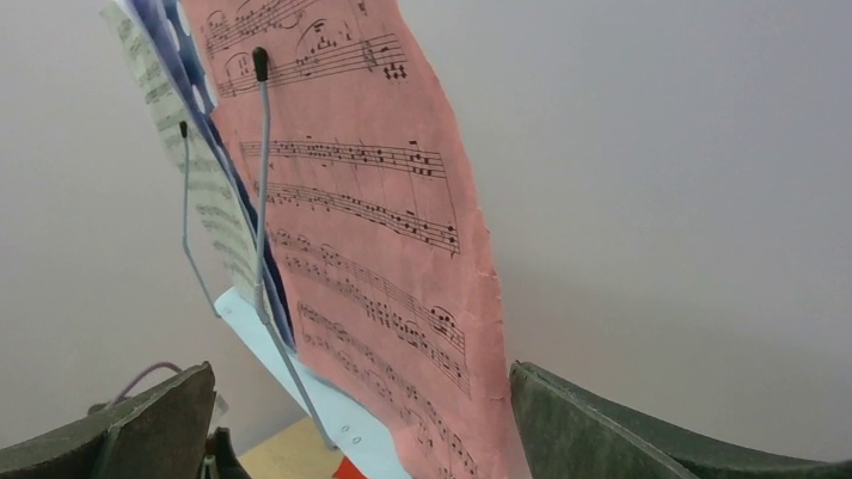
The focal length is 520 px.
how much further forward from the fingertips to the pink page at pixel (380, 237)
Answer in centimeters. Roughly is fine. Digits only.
6
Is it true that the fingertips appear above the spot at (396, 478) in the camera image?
yes
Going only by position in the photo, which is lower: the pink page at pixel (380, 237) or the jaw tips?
the jaw tips
